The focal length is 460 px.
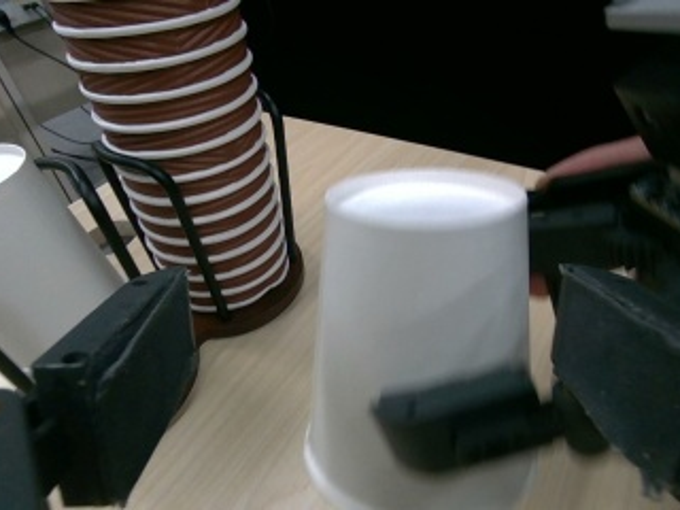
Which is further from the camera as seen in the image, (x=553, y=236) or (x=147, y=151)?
(x=147, y=151)

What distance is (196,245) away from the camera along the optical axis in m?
0.251

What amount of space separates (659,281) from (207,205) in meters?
0.201

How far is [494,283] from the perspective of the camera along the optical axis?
11.9 cm

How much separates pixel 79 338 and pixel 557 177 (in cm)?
16.4

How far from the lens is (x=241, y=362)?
11.18 inches

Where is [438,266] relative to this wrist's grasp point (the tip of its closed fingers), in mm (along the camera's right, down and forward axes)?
(15, -5, 0)

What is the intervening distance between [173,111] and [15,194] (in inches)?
2.91

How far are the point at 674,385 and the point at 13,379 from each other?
22.9cm

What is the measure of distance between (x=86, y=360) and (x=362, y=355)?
76 millimetres

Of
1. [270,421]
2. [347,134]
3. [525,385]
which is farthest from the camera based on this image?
[347,134]

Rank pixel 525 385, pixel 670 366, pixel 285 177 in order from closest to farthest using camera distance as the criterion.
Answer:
pixel 670 366 → pixel 525 385 → pixel 285 177

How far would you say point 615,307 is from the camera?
0.258 feet

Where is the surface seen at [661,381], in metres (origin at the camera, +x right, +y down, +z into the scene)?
(0.049, 0.019, 0.069)

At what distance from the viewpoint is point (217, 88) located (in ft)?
0.714

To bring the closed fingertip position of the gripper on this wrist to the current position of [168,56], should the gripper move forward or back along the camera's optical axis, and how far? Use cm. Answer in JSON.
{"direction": "forward", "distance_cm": 8.4}

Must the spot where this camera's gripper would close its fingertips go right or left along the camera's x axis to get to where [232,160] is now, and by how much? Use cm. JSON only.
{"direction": "left", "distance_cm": 6.5}

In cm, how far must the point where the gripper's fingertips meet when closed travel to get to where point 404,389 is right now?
3.0

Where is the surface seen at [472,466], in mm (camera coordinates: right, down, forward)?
(32, 51, 110)

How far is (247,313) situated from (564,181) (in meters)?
0.201

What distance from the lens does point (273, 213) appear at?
0.289 m

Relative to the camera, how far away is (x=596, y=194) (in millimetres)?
164

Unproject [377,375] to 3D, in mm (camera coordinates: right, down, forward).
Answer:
(10, 33, 125)

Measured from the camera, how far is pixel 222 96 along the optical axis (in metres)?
0.221

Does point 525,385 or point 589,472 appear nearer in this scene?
point 525,385

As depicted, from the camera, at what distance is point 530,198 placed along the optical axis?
0.574 feet

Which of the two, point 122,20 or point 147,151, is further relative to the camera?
point 147,151
